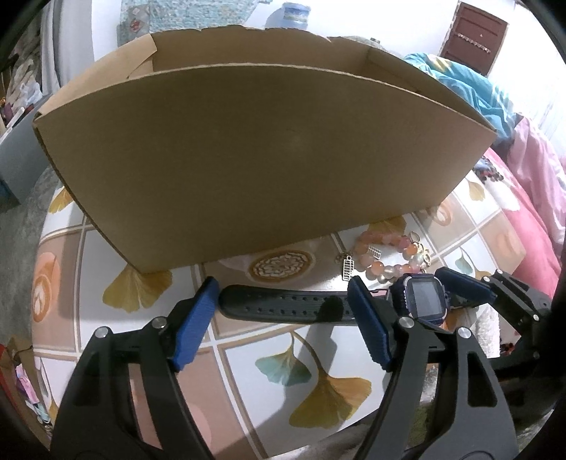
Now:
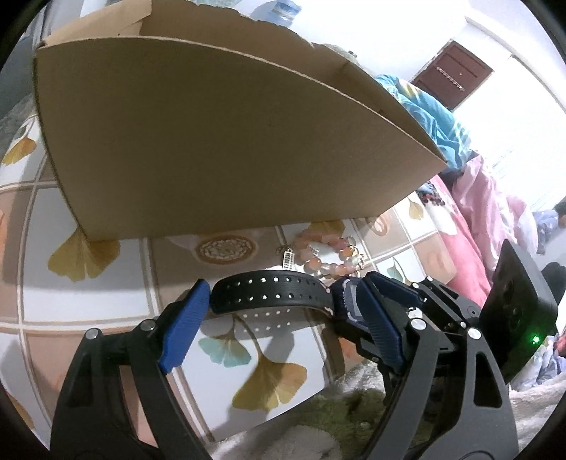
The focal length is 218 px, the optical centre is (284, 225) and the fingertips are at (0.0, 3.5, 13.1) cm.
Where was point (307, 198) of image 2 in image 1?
[359, 198]
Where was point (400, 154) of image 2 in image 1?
[447, 133]
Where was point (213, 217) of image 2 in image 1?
[259, 236]
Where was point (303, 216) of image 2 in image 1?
[360, 218]
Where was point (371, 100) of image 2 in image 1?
[406, 82]
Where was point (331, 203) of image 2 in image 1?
[387, 200]
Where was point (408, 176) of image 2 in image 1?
[462, 155]
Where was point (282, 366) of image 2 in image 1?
[345, 381]
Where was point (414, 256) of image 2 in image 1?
[481, 242]
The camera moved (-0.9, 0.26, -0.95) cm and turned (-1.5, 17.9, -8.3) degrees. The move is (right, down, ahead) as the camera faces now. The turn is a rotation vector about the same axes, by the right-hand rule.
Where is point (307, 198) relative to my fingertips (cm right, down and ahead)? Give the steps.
In image 1: (359, 198)
Lens distortion: too large to triangulate
Depth by eye ~ 14.1 cm
Right of the camera = (x - centre x) * depth / focal length = (307 - 284) * 14.1 / 218 = 1.5 cm
Down from the camera = (y - centre y) * depth / focal length = (198 - 225) * 14.1 / 218 = -1.7 cm
Offset = (right, down, depth) - fingertips = (1.5, -1.7, 14.1) - (0.0, 3.5, 13.1) = (1.5, -5.2, 1.0) cm
Between the fingers? no
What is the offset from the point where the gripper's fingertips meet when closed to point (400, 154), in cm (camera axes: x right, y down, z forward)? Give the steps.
In image 1: (447, 133)
Lens distortion: too large to triangulate
Depth by eye ~ 12.0 cm
Right of the camera ~ 7.4 cm
Down from the camera ~ -4.5 cm
Offset = (right, down, depth) - fingertips = (7.4, -4.5, 12.0) - (0.0, 3.5, 13.1) = (7.4, -8.0, -1.1) cm
Between the fingers? no
